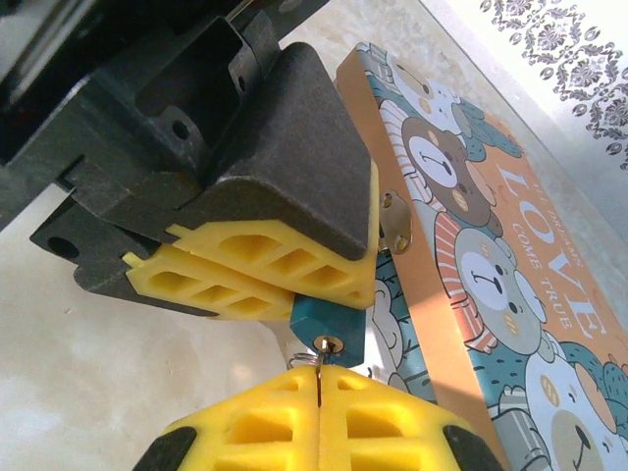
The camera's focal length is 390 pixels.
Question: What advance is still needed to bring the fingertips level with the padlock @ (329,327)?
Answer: 1.1 cm

